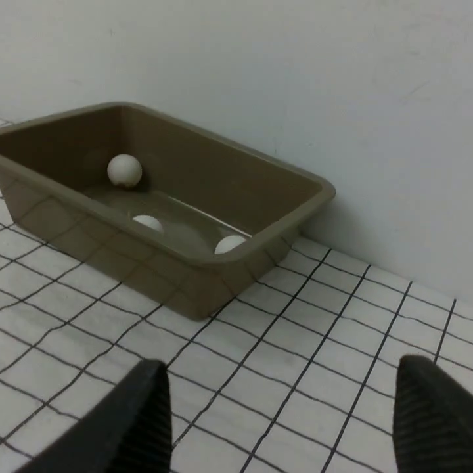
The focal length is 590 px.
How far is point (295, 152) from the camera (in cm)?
65.3
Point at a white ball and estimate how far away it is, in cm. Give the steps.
Pixel: (125, 166)
Endpoints: (108, 166), (141, 174)
Span in pixels = √((141 - 108)² + (174 - 166)²) = 34 px
Real span ≈ 3.8 cm
Distance = focal length × real span / span in pixels = 590 × 3.8 / 34 = 65.9 cm
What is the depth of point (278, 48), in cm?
61.7
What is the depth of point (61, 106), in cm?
79.5
